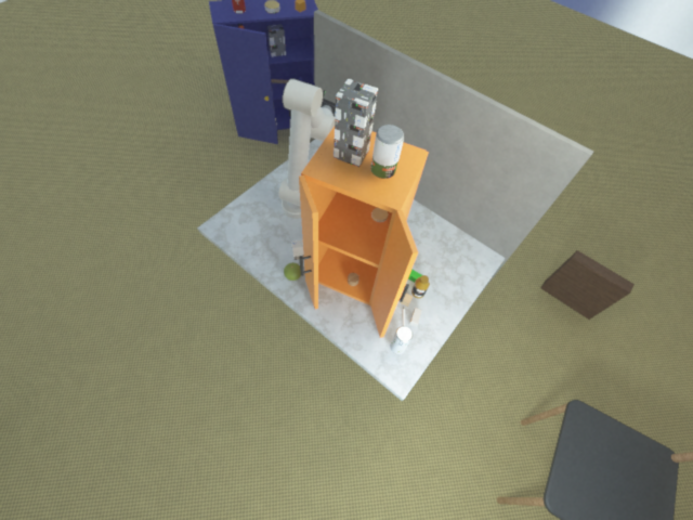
| range to the box at pixel (x=354, y=121) | 0.90 meters |
| camera distance the point at (x=396, y=335) minus the can at pixel (x=387, y=151) | 0.33 meters |
| extra camera distance the point at (x=574, y=373) compared to the point at (x=301, y=103) | 0.83 meters |
| depth to the point at (x=408, y=301) | 1.41 meters |
| camera depth of the point at (x=299, y=119) | 1.31 meters |
| the point at (x=612, y=454) camera distance | 1.46 meters |
| estimated depth of the point at (x=303, y=362) | 2.03 meters |
